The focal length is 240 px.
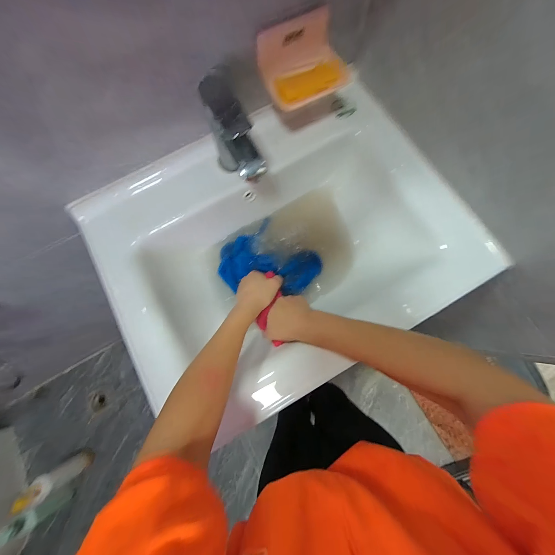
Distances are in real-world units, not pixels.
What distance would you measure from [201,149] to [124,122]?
137mm

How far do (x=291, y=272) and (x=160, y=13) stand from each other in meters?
0.423

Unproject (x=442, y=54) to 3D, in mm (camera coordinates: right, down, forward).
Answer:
(230, -311, 329)

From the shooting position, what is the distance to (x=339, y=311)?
463mm

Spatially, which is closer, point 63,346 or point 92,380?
point 63,346

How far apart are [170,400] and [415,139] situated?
0.553 meters

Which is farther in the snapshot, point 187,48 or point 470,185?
point 470,185

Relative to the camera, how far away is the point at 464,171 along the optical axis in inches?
14.79

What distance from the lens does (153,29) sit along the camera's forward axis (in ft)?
0.997

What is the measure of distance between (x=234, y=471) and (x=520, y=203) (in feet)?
4.251

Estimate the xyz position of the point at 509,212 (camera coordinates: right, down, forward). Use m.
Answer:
(0.341, -0.095, 0.348)

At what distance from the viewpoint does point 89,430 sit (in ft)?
3.715

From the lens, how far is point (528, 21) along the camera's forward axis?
0.807ft

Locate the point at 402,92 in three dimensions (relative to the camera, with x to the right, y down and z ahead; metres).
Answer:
(0.215, -0.317, 0.405)

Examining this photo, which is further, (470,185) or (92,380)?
(92,380)

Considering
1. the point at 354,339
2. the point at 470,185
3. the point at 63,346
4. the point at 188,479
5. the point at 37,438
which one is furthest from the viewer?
the point at 37,438

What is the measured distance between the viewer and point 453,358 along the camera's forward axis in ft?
0.752

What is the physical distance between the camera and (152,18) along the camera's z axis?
0.974ft

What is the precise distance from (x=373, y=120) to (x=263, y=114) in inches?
8.01

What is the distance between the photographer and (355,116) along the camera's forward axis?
45.1 cm

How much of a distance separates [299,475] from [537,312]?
17.91 inches

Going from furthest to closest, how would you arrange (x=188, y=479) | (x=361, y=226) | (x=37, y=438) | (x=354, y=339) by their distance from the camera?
(x=37, y=438), (x=361, y=226), (x=354, y=339), (x=188, y=479)

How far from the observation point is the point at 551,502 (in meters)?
0.141
